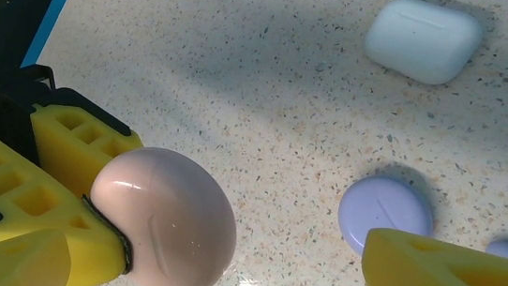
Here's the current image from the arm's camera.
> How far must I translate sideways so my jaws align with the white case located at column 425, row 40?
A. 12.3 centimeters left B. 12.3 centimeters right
B
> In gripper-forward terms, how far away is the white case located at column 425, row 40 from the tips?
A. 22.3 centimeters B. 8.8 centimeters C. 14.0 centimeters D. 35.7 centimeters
C
